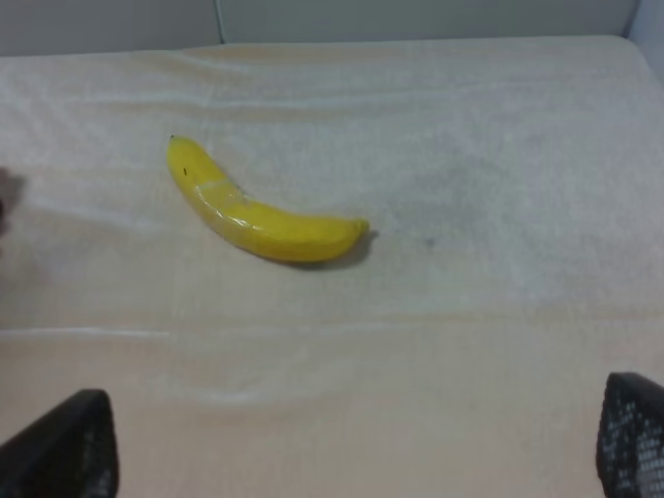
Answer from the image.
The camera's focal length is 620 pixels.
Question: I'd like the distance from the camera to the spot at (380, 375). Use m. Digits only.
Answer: 0.391

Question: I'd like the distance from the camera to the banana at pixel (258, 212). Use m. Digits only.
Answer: 0.447

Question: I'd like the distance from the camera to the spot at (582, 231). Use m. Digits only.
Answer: 0.473

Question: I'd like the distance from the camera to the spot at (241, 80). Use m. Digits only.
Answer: 0.615

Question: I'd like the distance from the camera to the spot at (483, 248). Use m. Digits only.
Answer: 0.463

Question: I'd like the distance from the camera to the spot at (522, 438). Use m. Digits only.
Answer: 0.362

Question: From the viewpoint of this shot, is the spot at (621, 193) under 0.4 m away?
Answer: no

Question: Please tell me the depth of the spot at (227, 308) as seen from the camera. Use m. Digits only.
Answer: 0.428

